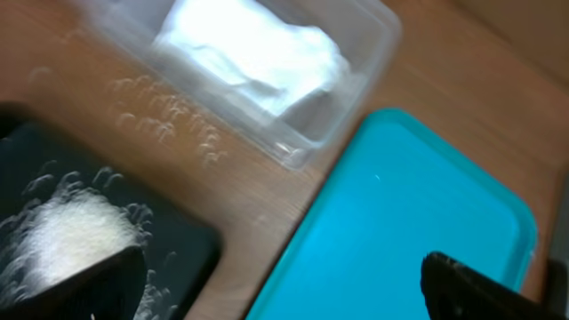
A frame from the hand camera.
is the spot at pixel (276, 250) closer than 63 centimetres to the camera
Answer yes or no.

Yes

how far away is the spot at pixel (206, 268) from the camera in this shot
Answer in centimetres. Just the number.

32.5

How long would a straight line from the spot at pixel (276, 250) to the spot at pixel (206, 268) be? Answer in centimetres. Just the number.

8.2

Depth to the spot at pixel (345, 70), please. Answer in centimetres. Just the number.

38.5

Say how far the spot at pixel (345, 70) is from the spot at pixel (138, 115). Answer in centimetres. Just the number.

26.6

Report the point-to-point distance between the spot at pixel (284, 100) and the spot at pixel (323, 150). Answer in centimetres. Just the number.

8.5

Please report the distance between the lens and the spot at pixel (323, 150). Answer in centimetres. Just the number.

38.0

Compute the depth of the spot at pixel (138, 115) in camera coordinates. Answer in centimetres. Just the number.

33.8

